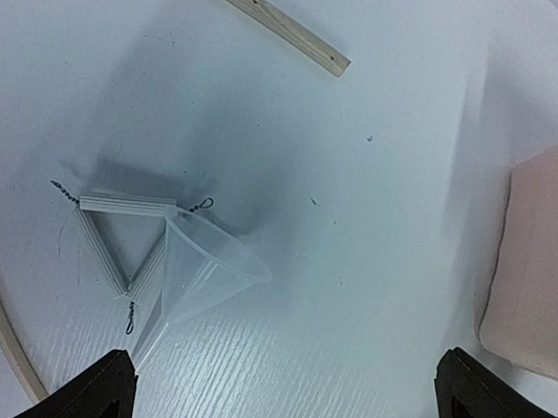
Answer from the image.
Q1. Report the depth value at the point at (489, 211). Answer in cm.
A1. Approx. 26.7 centimetres

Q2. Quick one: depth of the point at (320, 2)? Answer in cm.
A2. Approx. 24.0 centimetres

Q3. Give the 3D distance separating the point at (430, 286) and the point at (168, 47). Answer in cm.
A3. Approx. 24.8 centimetres

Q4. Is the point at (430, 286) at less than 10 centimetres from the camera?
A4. No

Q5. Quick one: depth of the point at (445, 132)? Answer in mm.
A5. Approx. 260 millimetres

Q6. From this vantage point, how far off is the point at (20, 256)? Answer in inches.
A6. Approx. 6.8 inches

